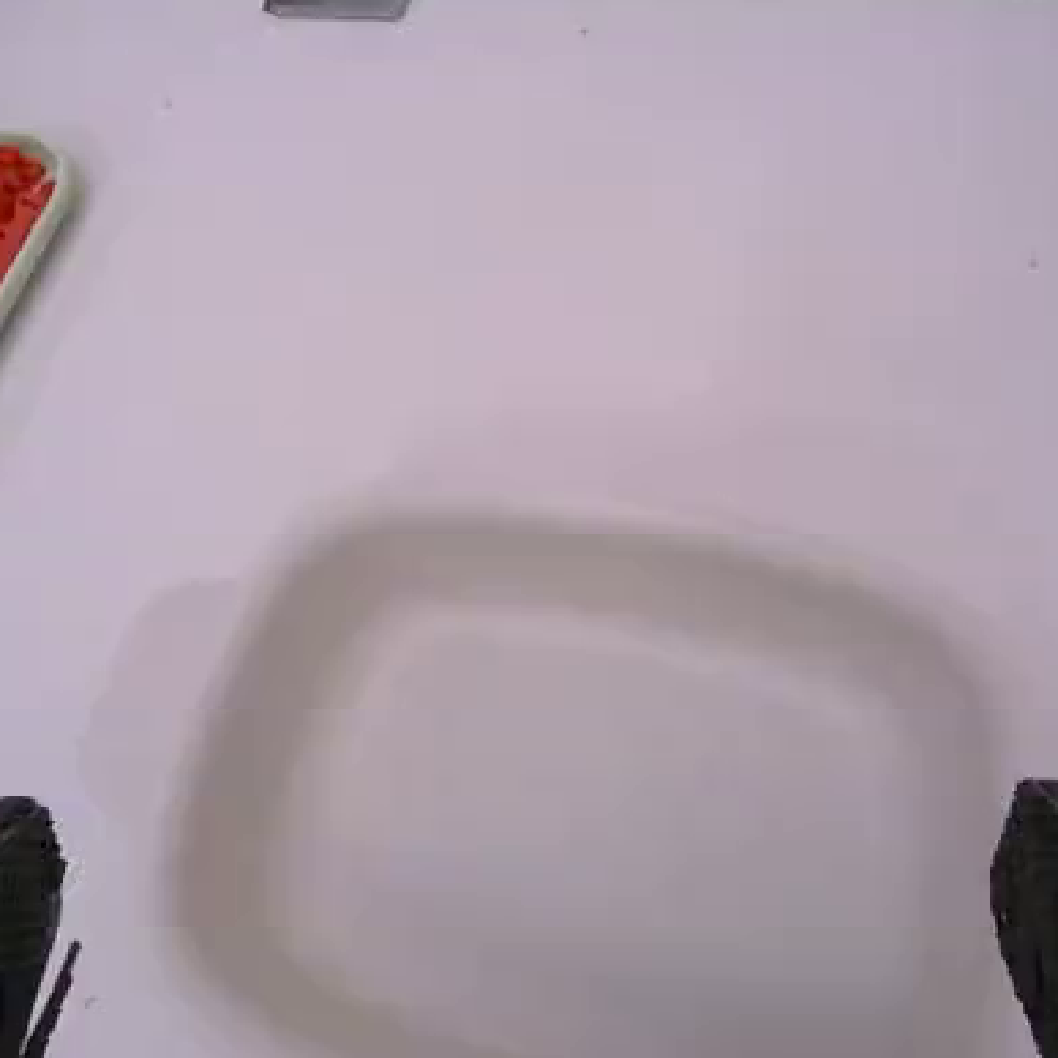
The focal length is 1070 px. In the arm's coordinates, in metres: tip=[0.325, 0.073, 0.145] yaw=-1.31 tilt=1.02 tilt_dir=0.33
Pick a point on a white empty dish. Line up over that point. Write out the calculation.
White empty dish: pixel (579, 803)
Spot straight below the gripper: (626, 1020)
Offset right in the picture ≈ -0.009 m
Offset up in the picture ≈ 0.050 m
Picture right, in the arm's axes = (cos(yaw), sin(yaw)) = (cos(-1.31), sin(-1.31)) = (0.258, -0.966)
Picture up, in the arm's axes = (-sin(yaw), cos(yaw)) = (0.966, 0.258)
Move = offset right · picture right + offset up · picture up = -0.009 · (0.258, -0.966) + 0.050 · (0.966, 0.258) = (0.046, 0.022) m
New position = tip + move = (0.325, 0.073) + (0.046, 0.022) = (0.371, 0.095) m
Length of the move = √(0.046² + 0.022²) = 0.051 m
Lined up to begin with (within 0.02 m)? 0.051 ≥ 0.02, so no
